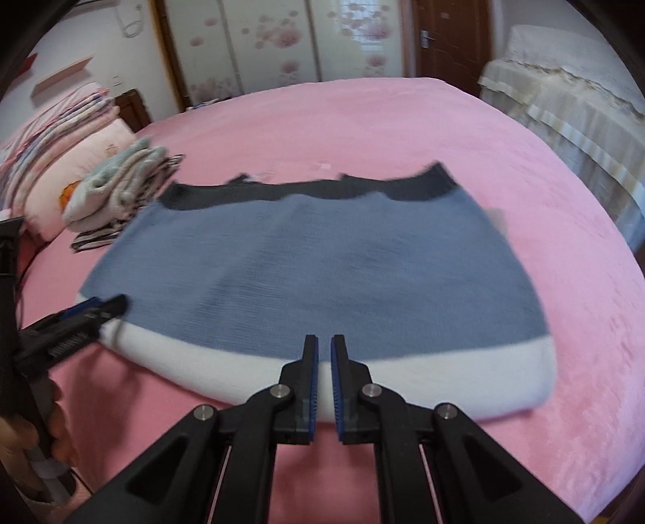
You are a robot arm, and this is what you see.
(1) Which is nearer to the camera, would you say: point 479,157 or point 330,76?
Solution: Point 479,157.
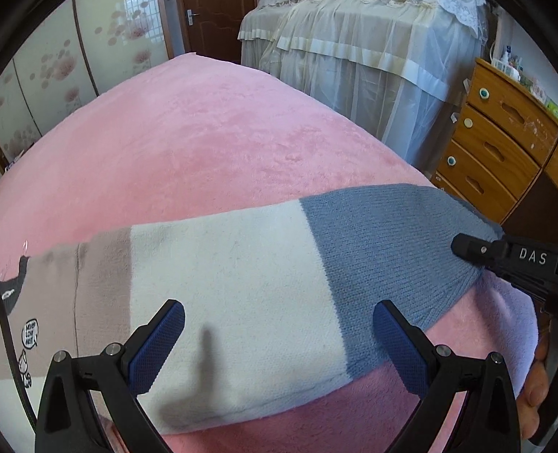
(2) Which is nearer to the camera, would you say: point 447,208 or point 451,254?
Solution: Point 451,254.
